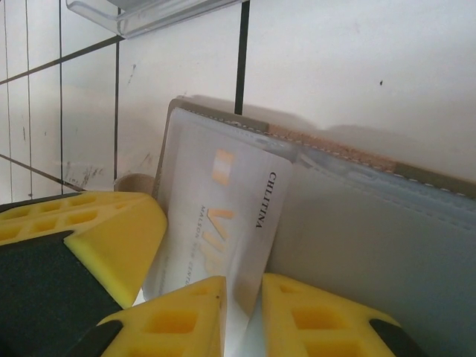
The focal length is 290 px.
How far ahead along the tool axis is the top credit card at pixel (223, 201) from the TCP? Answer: 2.1 centimeters
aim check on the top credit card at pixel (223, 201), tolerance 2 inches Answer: yes
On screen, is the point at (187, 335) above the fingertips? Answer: no
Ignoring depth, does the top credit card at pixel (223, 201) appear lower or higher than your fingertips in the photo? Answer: higher
